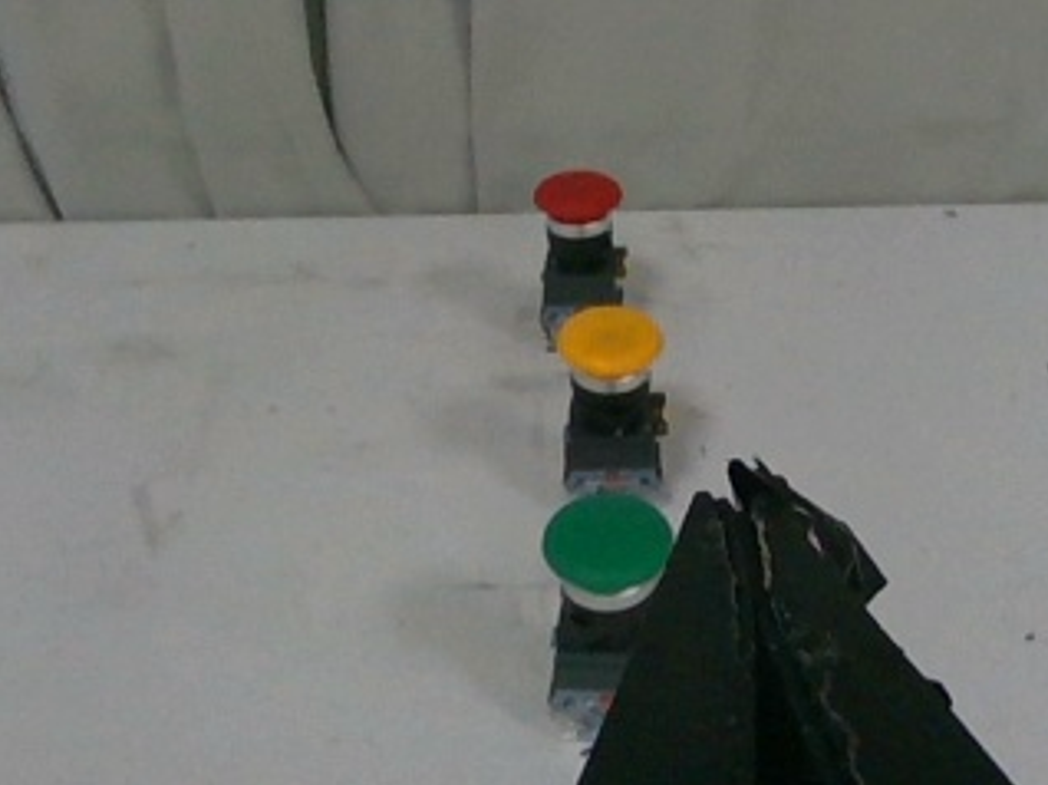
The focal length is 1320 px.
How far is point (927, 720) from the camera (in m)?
0.075
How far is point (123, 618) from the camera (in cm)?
46.1
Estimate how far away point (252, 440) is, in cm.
54.6
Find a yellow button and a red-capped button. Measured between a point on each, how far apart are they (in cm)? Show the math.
Yellow button: at (608, 341), depth ≈ 46.9 cm
Red-capped button: at (578, 192), depth ≈ 56.7 cm
Gap in the image plane ≈ 5.6 cm
Depth gap = 56.7 − 46.9 = 9.8 cm
Distance = √(gap in the image plane² + depth gap²) = √(5.6² + 9.8²) = 11.3 cm
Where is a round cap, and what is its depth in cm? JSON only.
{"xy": [608, 539], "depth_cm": 38.5}
